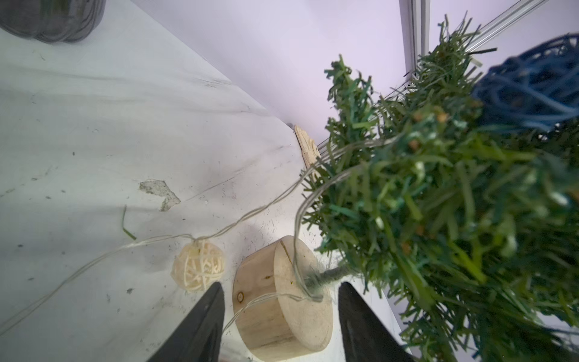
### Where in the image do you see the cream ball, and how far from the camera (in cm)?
(198, 266), 12.3 centimetres

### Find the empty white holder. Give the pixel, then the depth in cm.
no empty white holder visible

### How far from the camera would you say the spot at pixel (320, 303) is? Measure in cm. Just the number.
19.6

